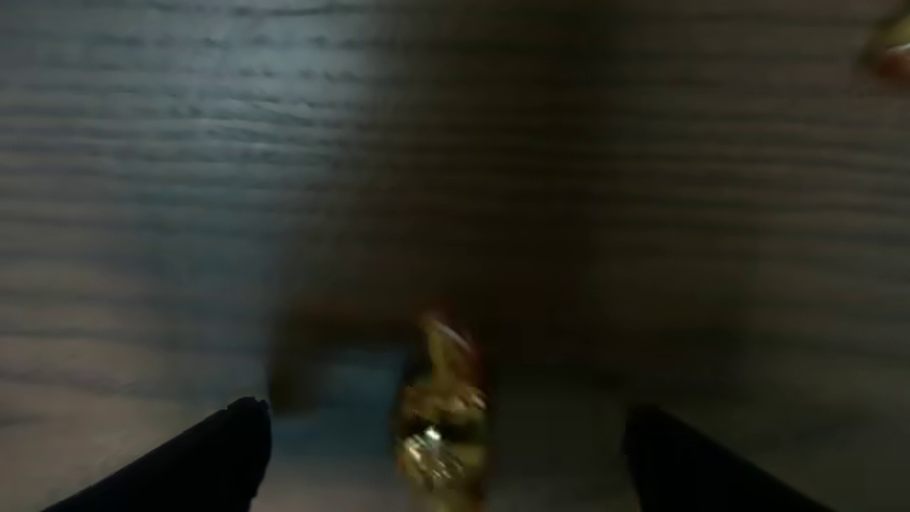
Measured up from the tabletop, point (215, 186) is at 0 millimetres.
